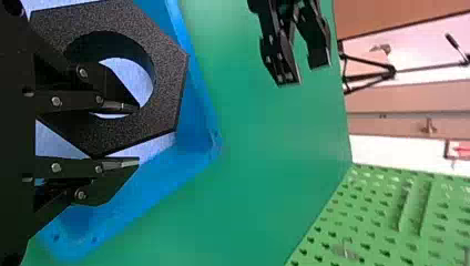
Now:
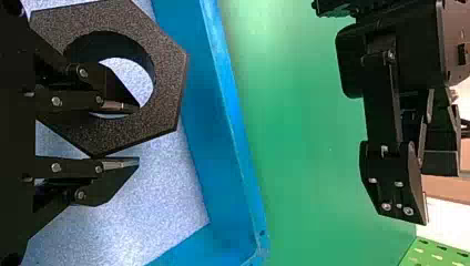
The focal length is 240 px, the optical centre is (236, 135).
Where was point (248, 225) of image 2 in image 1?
[205, 128]
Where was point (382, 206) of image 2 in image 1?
[277, 78]
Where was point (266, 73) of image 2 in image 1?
[212, 21]
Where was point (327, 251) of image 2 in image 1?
[278, 170]
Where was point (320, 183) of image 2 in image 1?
[267, 115]
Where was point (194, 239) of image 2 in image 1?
[166, 151]
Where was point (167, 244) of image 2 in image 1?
[146, 155]
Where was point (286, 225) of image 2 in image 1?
[241, 148]
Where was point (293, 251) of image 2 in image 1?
[249, 169]
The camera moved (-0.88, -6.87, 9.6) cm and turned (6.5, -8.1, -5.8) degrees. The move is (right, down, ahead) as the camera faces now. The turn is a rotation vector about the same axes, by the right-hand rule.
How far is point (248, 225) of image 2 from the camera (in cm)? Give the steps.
In image 1: (205, 128)
Lens distortion: small
With the camera's turn undone = (205, 128) rotated by (-6.5, 8.1, 5.8) degrees = (239, 154)
Parallax in y = 154 - 225 = -71 px
Pixels from centre = 154 - 135 = 19 px
Depth = (focal length · move down - pixels from centre · move ahead) / parallax = (240 · (-6.87) - 19 · 9.6) / (-71) = (-1648.8 - 182.4) / (-71) = -1831.2 / (-71) = 25.8 cm
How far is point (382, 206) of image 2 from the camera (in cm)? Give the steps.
In image 1: (277, 78)
Lens distortion: small
With the camera's turn undone = (277, 78) rotated by (-6.5, 8.1, 5.8) degrees = (316, 111)
Parallax in y = 111 - 206 = -95 px
Pixels from centre = 111 - 135 = -24 px
Depth = (focal length · move down - pixels from centre · move ahead) / parallax = (240 · (-6.87) - (-24) · 9.6) / (-95) = (-1648.8 - (-230.4)) / (-95) = -1418.4 / (-95) = 14.9 cm
